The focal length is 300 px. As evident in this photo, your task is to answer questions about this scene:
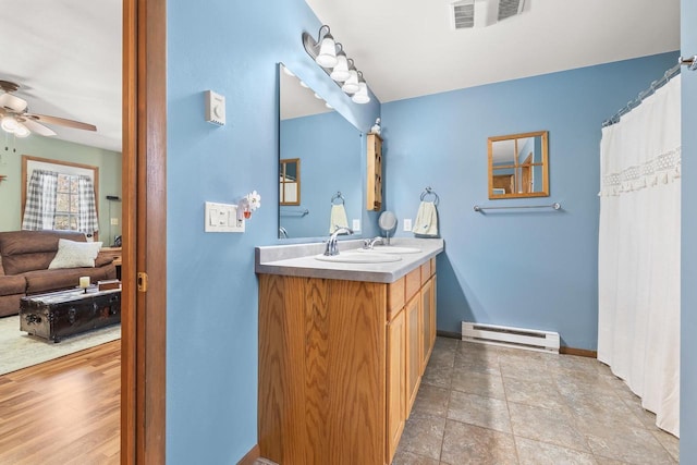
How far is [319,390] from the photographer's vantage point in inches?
47.1

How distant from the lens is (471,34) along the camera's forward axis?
1945mm

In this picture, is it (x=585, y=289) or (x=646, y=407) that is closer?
(x=646, y=407)

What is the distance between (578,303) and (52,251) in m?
5.95

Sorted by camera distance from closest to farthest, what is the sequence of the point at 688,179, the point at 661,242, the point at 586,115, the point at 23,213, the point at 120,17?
1. the point at 688,179
2. the point at 661,242
3. the point at 120,17
4. the point at 586,115
5. the point at 23,213

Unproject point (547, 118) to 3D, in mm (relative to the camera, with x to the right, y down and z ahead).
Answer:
(1653, -951, 2461)

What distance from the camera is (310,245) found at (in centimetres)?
170

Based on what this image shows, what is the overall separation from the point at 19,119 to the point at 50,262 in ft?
5.99

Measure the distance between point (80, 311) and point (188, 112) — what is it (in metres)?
2.69

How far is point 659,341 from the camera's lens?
1594 mm

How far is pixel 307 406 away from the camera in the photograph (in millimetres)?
1214

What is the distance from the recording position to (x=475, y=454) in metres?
1.32

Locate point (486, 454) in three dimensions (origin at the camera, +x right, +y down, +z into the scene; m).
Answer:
(0.61, 0.99, 1.32)

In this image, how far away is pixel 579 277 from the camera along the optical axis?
7.78ft

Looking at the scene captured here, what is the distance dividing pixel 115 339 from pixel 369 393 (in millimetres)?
2671

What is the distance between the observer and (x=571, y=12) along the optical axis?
5.74ft

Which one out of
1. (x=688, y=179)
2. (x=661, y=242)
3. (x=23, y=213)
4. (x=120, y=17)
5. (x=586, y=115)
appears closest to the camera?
(x=688, y=179)

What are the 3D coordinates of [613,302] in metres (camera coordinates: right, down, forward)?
(1.88, 0.49, 2.09)

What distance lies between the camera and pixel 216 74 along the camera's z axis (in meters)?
1.11

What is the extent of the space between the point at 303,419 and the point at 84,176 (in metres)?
5.82

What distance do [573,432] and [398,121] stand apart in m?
2.65

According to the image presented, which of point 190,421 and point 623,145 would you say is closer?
point 190,421

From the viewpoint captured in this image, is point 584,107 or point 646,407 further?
point 584,107
